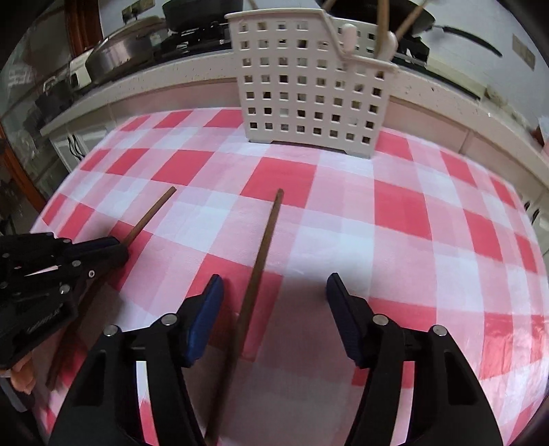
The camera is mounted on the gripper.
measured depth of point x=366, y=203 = 6.6 in
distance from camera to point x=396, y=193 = 6.8 in
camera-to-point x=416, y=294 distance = 4.6 in
